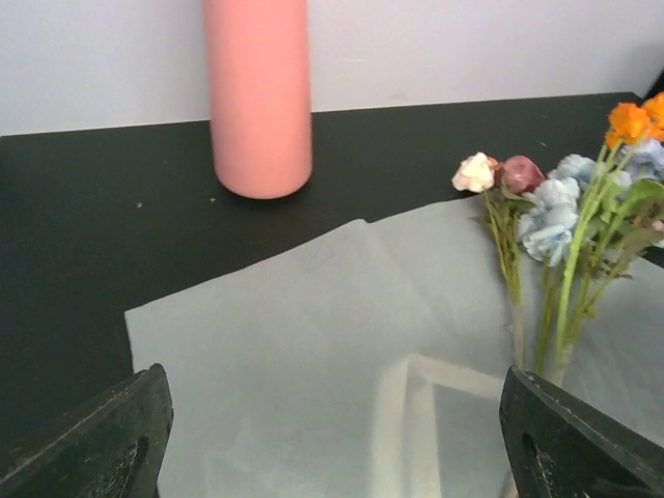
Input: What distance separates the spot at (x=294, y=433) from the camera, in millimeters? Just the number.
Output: 322
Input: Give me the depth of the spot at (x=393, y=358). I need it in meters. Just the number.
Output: 0.372
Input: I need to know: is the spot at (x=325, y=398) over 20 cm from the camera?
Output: yes
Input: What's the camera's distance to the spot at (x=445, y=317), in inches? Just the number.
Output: 16.0
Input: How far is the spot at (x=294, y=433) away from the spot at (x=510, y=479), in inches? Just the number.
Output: 6.8
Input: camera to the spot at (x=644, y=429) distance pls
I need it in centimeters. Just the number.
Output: 34.5
